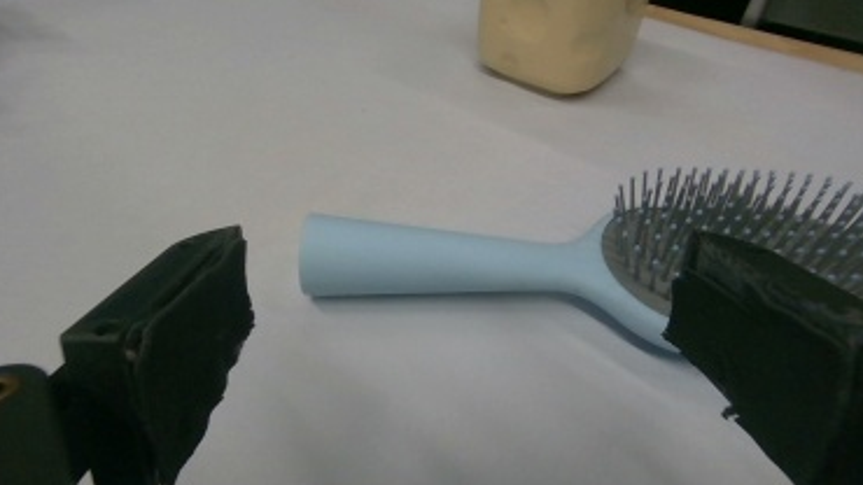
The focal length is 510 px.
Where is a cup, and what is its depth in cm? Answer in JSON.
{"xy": [567, 17], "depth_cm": 27.3}
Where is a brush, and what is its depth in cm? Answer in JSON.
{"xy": [474, 259], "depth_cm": 18.2}
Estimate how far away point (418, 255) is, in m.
0.181
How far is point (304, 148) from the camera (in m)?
0.268
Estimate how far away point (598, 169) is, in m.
0.256
